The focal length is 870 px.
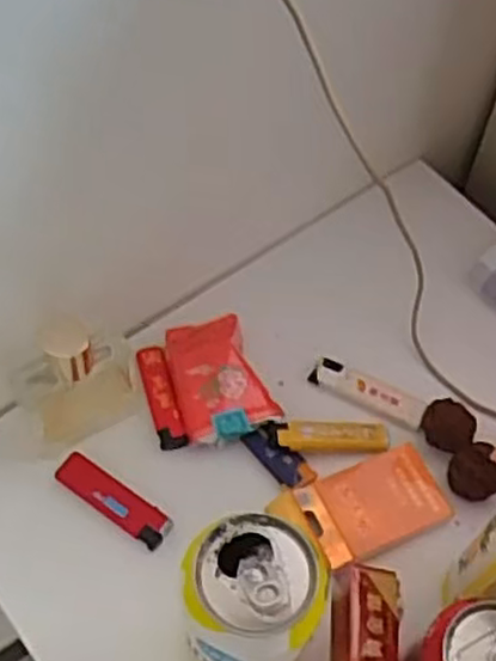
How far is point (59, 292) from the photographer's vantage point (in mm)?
549

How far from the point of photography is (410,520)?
0.54m

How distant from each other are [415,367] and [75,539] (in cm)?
25.6

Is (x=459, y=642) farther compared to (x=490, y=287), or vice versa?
(x=490, y=287)

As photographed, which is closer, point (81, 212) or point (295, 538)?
point (295, 538)

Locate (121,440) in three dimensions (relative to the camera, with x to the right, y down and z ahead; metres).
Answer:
(-0.084, 0.073, 0.572)

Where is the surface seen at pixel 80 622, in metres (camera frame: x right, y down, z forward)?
(-0.100, 0.174, 0.509)

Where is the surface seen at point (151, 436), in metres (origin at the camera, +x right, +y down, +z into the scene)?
(-0.064, 0.070, 0.573)

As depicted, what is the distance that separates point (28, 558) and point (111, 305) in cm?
17.1

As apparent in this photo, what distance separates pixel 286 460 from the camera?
1.851 ft

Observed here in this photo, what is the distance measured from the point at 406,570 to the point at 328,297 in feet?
0.65

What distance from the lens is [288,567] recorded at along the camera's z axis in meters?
0.37

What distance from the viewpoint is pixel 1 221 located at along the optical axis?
19.85 inches

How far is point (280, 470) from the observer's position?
0.56 m

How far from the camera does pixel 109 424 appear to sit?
0.58m

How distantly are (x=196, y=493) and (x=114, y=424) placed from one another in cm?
7.4

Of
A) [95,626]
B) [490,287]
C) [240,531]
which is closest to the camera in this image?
[240,531]

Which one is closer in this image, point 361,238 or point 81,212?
point 81,212

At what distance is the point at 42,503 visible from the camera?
1.787 feet

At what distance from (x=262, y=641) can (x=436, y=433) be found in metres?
0.24

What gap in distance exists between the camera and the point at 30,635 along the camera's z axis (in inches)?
19.88

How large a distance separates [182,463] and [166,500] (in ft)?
0.09

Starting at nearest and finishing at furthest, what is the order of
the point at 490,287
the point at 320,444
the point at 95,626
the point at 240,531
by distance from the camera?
the point at 240,531 < the point at 95,626 < the point at 320,444 < the point at 490,287
